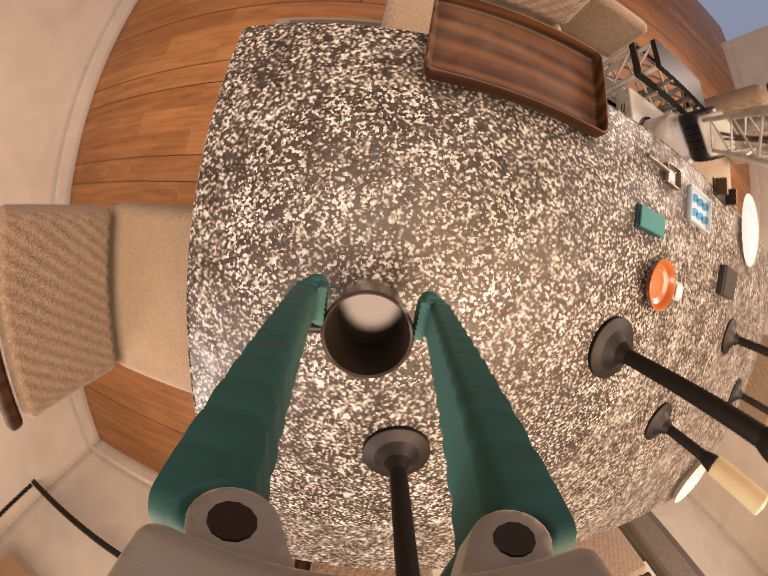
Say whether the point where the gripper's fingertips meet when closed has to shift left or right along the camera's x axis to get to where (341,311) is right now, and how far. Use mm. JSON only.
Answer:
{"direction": "left", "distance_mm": 40}

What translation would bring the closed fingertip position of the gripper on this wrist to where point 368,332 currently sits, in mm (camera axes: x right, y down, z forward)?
(-7, 38, 64)

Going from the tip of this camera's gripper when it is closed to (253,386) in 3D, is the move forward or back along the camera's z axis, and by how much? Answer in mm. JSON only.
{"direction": "back", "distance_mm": 214}

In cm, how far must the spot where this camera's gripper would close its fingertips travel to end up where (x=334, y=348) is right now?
6.0

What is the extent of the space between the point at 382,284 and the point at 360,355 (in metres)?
0.086

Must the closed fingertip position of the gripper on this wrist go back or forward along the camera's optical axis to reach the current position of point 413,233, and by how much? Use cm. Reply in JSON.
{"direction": "forward", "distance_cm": 11.0}

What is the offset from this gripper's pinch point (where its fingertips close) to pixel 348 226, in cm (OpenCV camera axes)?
(-3.8, -10.6, 10.6)

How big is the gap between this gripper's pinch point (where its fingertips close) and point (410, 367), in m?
0.189

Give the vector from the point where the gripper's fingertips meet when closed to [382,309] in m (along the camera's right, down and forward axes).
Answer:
(0.011, 0.008, 0.059)

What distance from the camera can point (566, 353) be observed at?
45.4 centimetres

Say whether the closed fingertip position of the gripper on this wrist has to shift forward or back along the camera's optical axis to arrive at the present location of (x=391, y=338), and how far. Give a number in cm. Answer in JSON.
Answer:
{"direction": "forward", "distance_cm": 5.7}

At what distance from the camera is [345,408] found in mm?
459

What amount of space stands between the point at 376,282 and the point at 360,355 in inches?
3.40

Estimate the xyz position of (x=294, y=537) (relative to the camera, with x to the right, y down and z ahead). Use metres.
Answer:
(-0.230, 0.642, 0.532)

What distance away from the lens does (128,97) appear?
96.5 cm

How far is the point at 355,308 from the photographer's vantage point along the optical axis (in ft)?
1.182

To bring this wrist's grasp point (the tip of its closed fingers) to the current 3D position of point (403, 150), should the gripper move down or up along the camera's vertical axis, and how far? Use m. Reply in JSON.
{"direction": "up", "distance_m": 0.218}

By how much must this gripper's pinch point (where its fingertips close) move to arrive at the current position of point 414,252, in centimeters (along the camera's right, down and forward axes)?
(5.7, -7.0, 11.5)

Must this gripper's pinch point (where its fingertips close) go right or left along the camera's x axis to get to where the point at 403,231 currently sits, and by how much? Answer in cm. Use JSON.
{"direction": "right", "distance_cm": 4.1}

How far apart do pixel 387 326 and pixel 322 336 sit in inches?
4.30
